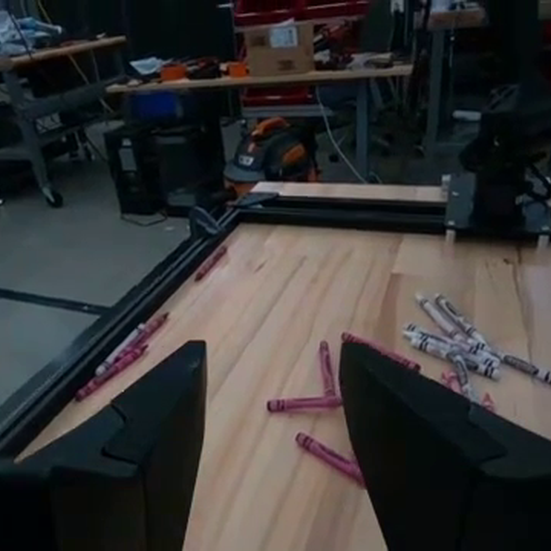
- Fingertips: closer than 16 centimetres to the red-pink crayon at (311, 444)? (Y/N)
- N.
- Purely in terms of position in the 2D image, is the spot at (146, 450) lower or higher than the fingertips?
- Lower.
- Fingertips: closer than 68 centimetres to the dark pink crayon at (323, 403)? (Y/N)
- Y.
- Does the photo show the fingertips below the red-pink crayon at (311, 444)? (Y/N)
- N.
